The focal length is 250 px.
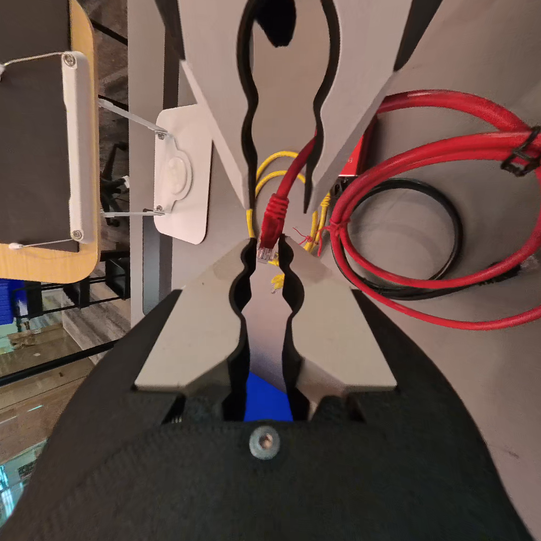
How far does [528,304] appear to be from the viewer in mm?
208

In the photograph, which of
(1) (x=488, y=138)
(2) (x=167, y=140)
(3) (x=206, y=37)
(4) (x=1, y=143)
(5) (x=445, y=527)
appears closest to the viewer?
(5) (x=445, y=527)

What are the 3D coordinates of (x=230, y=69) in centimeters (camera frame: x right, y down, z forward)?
(-1.4, -6.9, 8.6)

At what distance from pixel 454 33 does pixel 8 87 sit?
1.482 feet

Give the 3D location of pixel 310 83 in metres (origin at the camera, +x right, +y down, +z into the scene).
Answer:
(0.045, -0.217, 0.292)

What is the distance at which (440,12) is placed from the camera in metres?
0.21

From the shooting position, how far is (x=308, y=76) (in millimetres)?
291

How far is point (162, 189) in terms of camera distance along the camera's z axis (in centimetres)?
48.6

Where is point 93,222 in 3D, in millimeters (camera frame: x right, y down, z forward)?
(-233, -64, 328)

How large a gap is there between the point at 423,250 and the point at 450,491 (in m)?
0.24

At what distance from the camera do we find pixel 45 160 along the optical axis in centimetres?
30.0

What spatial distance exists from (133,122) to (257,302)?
0.48 metres

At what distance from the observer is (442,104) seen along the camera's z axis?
0.10 metres

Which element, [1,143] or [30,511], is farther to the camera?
[1,143]

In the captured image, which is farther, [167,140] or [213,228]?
[167,140]

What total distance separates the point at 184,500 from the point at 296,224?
1.000ft

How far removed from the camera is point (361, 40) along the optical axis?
0.08 metres

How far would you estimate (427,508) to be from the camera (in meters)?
0.04

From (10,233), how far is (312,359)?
433 millimetres

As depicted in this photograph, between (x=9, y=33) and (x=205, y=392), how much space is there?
436 mm

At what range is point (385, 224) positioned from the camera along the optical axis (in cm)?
26.4

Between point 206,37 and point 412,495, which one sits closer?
point 412,495

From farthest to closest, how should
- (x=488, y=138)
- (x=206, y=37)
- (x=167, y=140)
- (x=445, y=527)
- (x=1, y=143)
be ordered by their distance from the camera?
1. (x=167, y=140)
2. (x=1, y=143)
3. (x=488, y=138)
4. (x=206, y=37)
5. (x=445, y=527)
